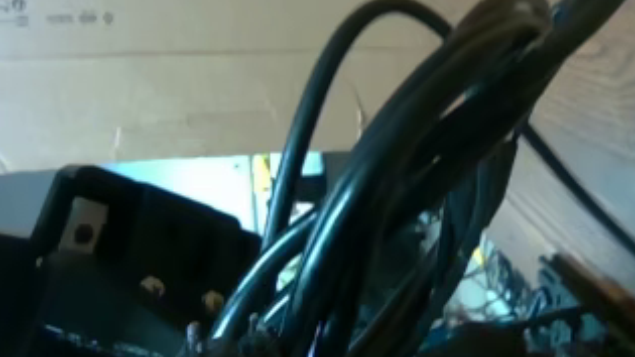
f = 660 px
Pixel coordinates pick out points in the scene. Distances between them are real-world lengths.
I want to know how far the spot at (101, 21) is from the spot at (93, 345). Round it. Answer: 79 cm
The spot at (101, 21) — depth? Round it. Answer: 89 cm
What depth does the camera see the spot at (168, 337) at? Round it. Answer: 17 cm
